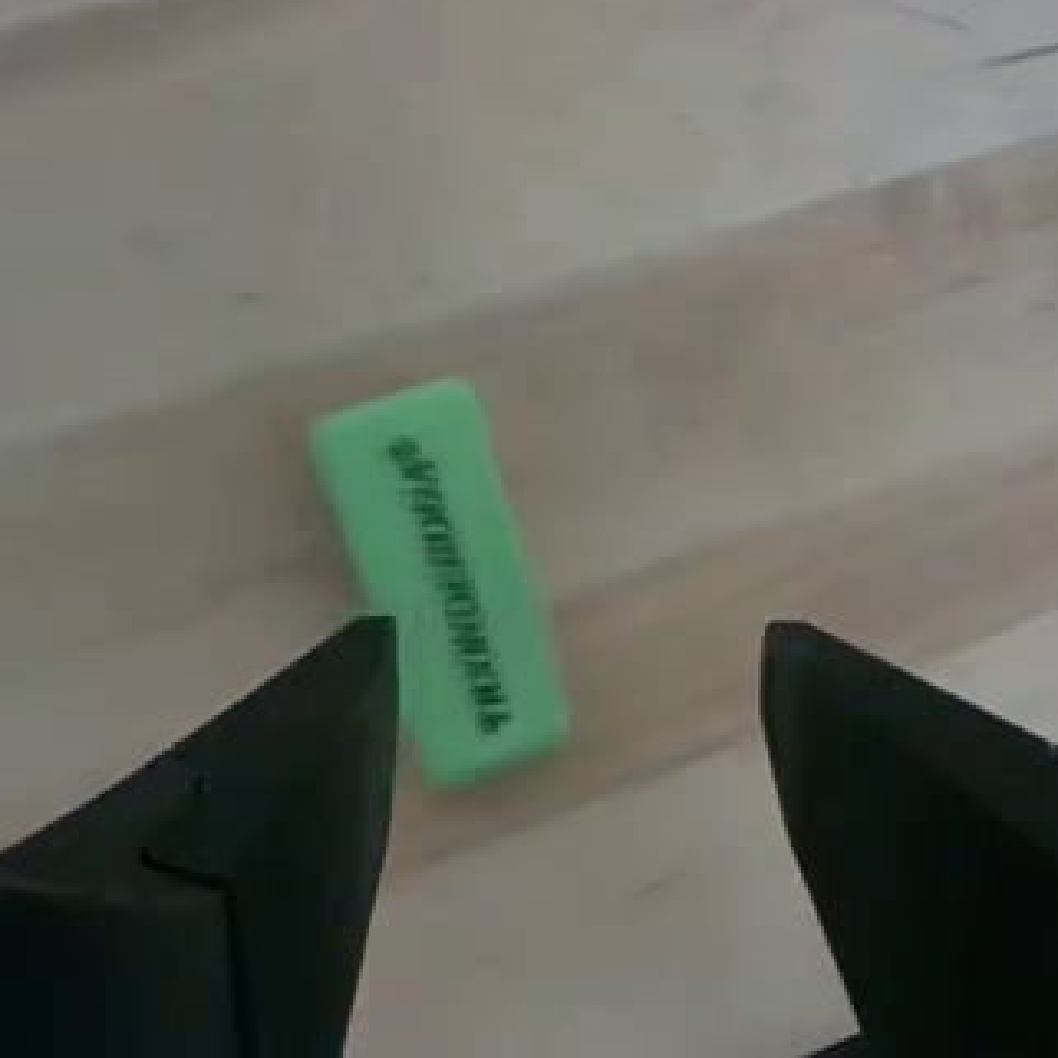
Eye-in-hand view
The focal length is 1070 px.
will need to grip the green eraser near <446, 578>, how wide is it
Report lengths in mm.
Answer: 21 millimeters.
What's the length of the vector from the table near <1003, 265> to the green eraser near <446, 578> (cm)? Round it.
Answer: 10 centimeters.
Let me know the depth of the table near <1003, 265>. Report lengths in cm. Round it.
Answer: 16 centimeters.
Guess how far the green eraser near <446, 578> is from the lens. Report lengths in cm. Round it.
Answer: 14 centimeters.
